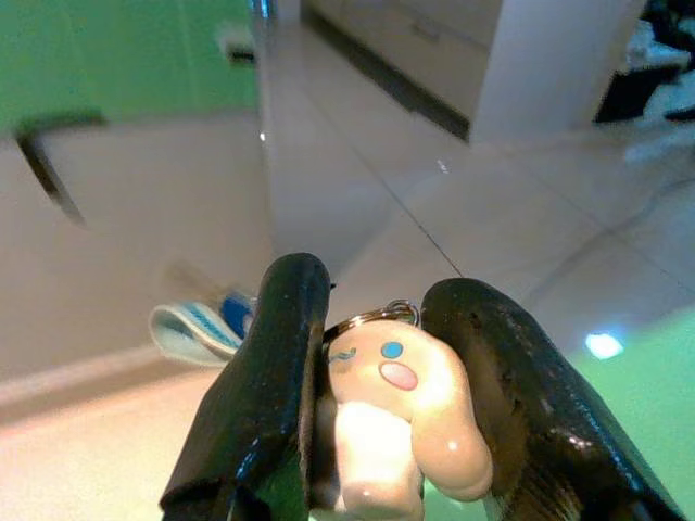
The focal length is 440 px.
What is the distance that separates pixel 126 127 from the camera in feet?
1.78

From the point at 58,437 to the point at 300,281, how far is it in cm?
99.0

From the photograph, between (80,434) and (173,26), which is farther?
(80,434)

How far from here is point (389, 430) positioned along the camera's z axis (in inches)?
2.79

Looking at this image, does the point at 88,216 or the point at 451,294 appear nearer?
the point at 451,294

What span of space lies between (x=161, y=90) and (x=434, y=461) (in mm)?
568

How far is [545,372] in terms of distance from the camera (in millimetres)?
63

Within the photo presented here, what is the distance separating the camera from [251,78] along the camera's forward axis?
55.9 centimetres

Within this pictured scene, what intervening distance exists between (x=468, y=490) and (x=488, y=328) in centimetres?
2.5

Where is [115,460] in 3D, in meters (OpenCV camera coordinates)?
(-0.424, 0.376, 0.812)

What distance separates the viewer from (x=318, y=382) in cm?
7.6

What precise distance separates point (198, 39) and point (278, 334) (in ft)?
1.76

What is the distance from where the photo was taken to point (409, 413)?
0.236 feet

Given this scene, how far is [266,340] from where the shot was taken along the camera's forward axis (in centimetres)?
6.7

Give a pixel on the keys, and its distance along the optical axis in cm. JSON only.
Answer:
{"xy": [395, 418], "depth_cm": 7.3}

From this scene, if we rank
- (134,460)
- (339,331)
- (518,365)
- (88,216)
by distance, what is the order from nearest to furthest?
(518,365), (339,331), (88,216), (134,460)

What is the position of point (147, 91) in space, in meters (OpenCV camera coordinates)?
(-0.237, -0.196, 0.524)

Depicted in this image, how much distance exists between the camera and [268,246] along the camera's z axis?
735 mm
